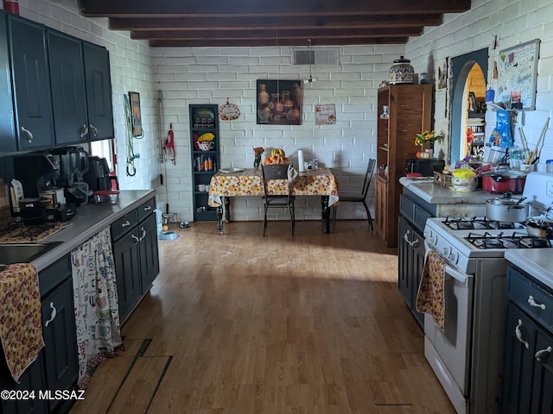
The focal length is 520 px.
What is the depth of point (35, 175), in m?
3.205
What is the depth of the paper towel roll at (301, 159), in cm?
659.2
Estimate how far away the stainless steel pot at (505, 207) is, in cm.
278.7
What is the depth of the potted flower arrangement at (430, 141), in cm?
521.1
